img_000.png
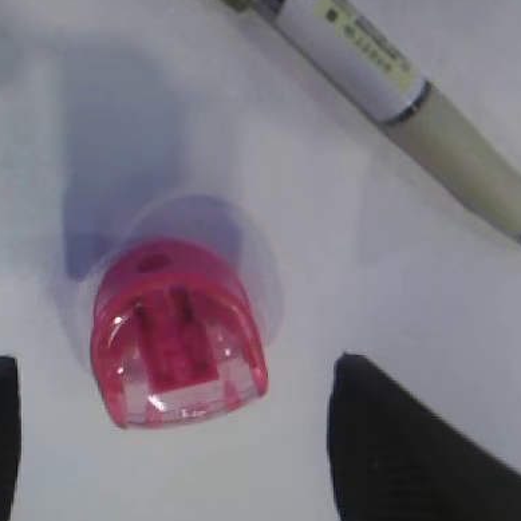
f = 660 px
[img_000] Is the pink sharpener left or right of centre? Left
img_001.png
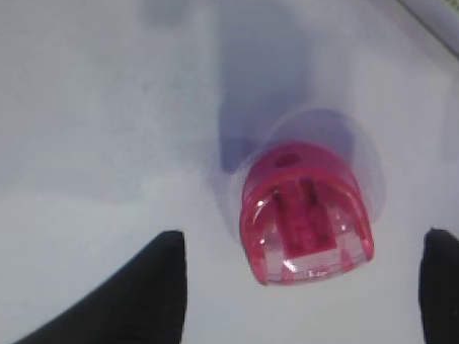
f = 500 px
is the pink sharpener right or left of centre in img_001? Right
